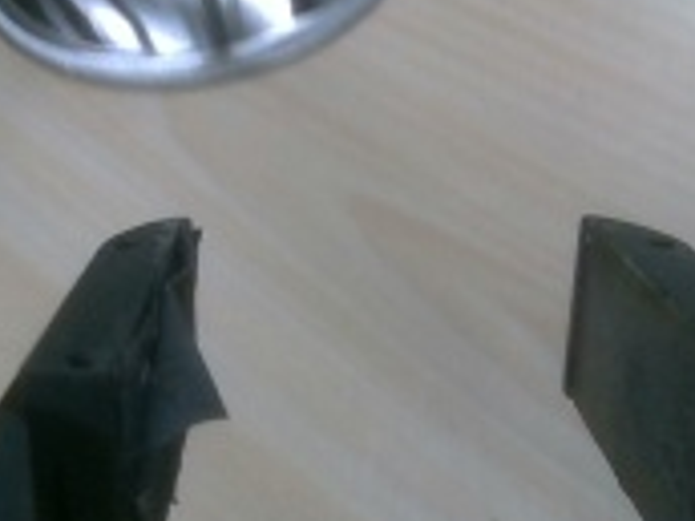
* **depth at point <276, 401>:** 19.8 cm
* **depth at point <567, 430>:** 19.3 cm
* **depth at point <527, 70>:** 24.7 cm
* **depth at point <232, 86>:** 24.8 cm
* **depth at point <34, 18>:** 26.0 cm
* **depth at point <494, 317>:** 20.8 cm
